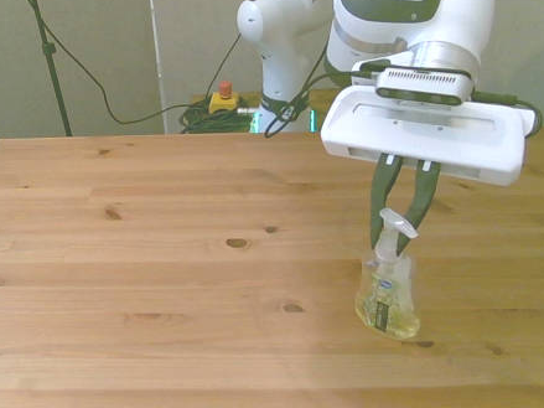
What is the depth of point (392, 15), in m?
0.53
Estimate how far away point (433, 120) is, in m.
0.51
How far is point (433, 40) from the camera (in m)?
0.52
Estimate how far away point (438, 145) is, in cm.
49.1
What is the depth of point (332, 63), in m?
0.64
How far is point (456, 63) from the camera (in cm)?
50.3
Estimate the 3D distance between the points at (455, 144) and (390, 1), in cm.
16.8
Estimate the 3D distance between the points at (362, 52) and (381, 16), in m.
0.06
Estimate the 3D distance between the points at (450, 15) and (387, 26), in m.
0.07
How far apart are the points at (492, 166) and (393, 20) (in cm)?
18.7
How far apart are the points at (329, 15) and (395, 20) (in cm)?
17.7
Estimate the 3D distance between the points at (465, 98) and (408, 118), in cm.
5.9
